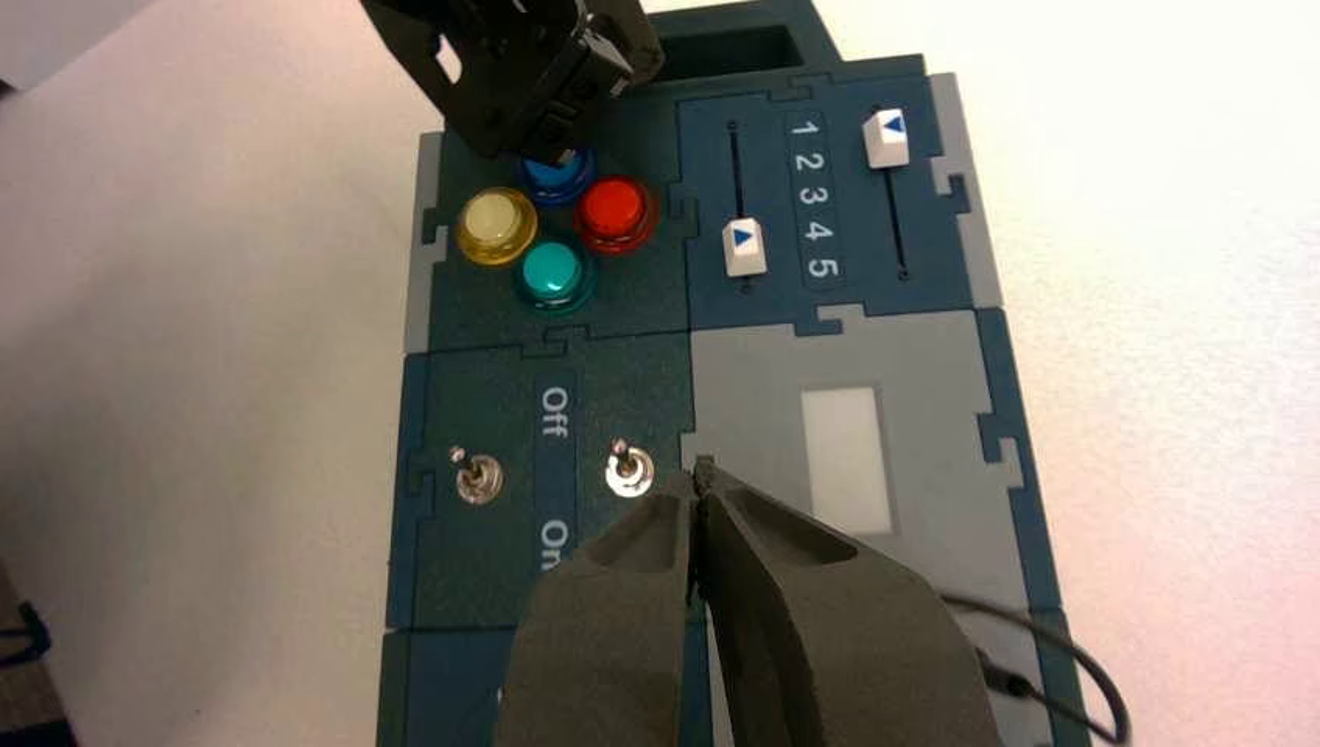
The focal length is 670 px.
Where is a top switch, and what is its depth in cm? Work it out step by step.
Position in the image: (628, 473)
Edges: (622, 497), (636, 449)
Size in the image = sqrt((636 - 622)**2 + (497 - 449)**2) = 50 px
Real size ~ 1.7 cm
Distance from the camera = focal length * real size / size in the image = 670 * 1.7 / 50 = 22.8 cm
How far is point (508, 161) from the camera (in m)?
0.266
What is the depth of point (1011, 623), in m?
0.198
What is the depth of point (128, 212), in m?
0.393
